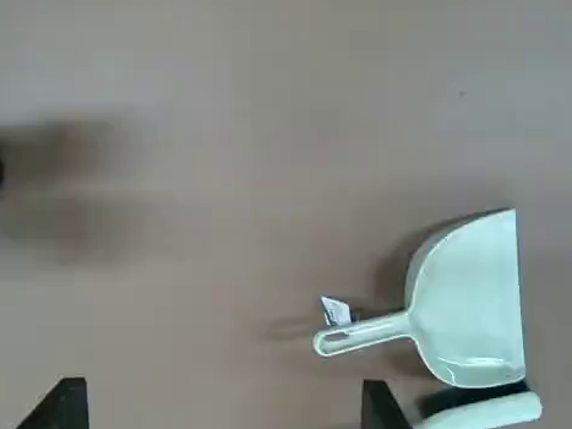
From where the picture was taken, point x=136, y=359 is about 64.3 cm away.
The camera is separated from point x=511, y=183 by 64.0 cm.
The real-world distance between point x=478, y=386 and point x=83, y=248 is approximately 55.9 cm.
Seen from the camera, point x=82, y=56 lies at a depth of 59.5 cm.
